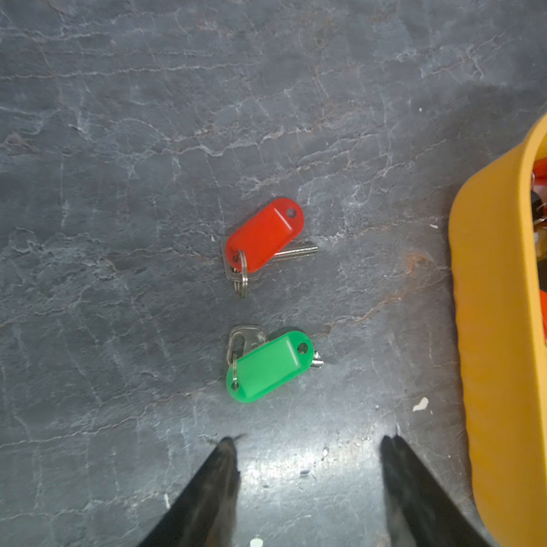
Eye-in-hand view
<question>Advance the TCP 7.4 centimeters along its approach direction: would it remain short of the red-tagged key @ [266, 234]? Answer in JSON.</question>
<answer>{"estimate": true}</answer>
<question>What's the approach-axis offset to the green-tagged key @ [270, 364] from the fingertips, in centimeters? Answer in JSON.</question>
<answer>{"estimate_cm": 6}</answer>
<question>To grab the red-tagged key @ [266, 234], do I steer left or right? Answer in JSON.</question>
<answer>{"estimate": "left"}</answer>
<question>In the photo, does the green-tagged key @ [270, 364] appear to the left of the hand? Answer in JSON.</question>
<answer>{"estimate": true}</answer>
